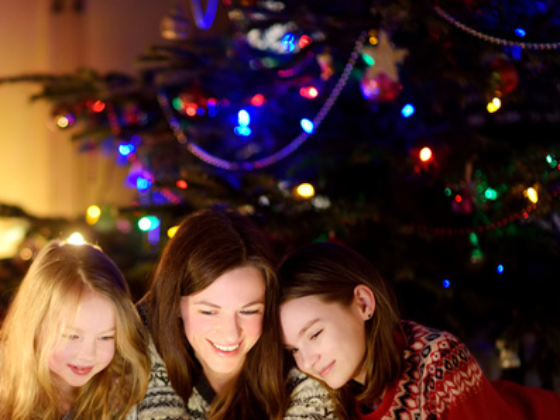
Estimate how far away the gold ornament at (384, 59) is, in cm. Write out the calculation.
Edge pixels: (381, 30), (397, 81)
Physical size ≈ 14.8 cm
Size in pixels = √((397 - 381)² + (81 - 30)²) = 53 px
Focal length ≈ 1270 px
Depth = focal length · physical size / size in pixels = 1270 · 14.8 / 53 = 354.6 cm
